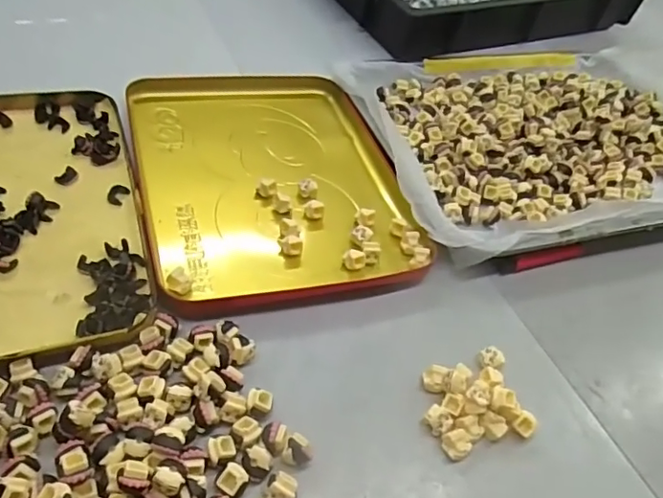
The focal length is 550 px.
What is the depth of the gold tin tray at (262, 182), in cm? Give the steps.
Endpoints: (146, 246), (436, 246)
True size ~ 23.9 cm
Apparent size = 436 - 146 = 290 px
Distance from the camera = focal length * true size / apparent size = 550 * 23.9 / 290 = 45.3 cm
